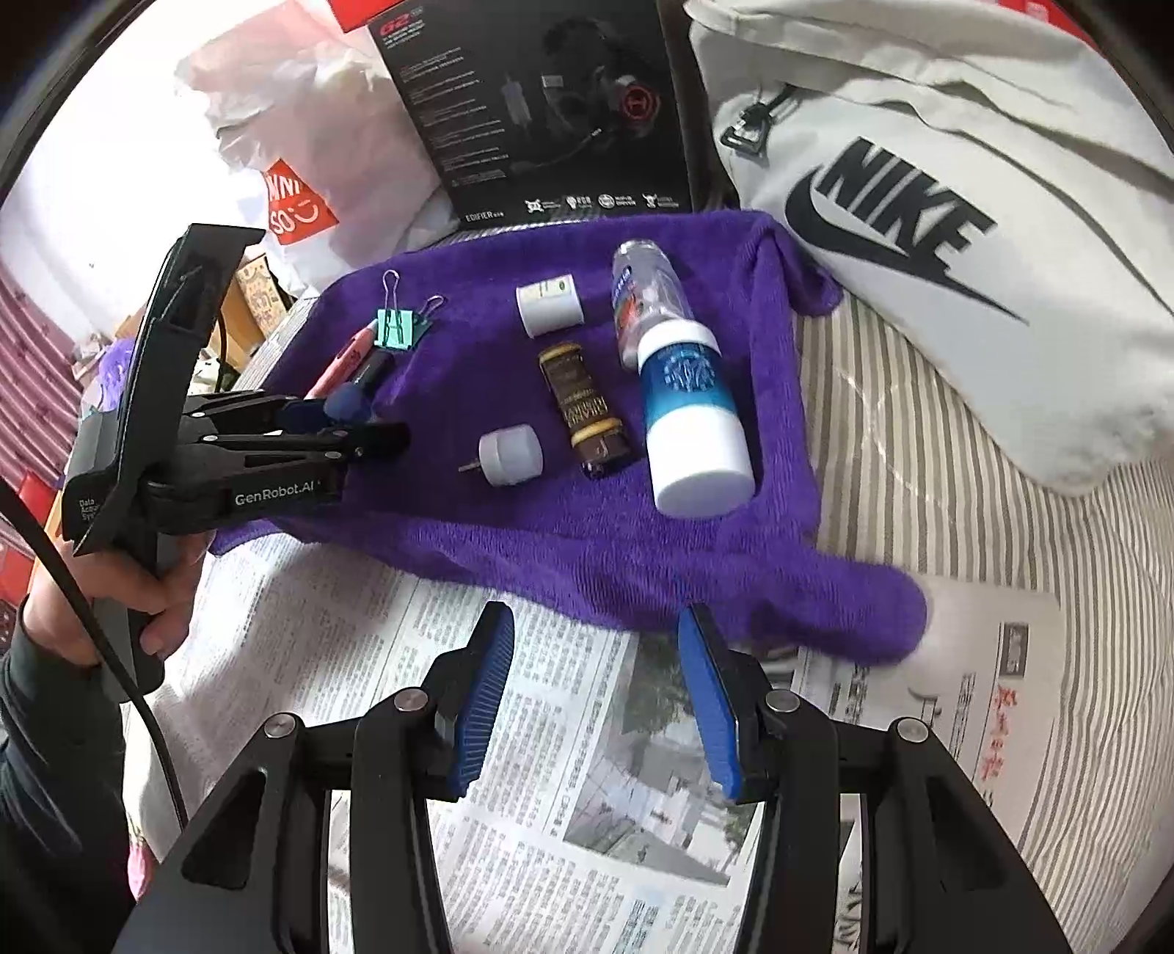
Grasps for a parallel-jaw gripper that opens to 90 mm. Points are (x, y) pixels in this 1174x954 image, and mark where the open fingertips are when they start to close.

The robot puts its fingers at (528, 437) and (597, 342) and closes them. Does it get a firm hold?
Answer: No

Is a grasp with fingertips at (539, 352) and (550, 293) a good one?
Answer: Yes

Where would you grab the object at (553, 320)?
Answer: [[518, 365], [587, 280]]

